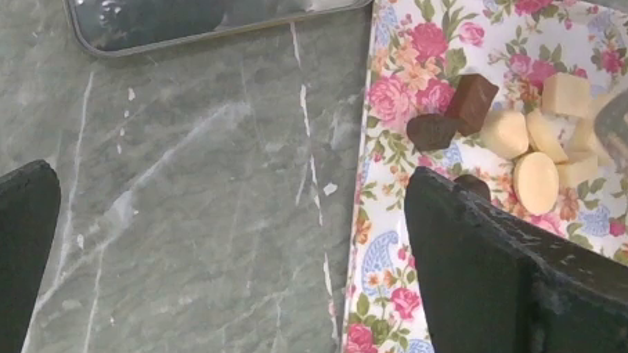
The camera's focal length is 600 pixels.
The remaining forward travel before the fingers are even with the flowered tray at (459, 22) is 0.210 metres.
The left-right offset of the flowered tray at (459, 22) with respect to the end effector is 0.140 metres right.
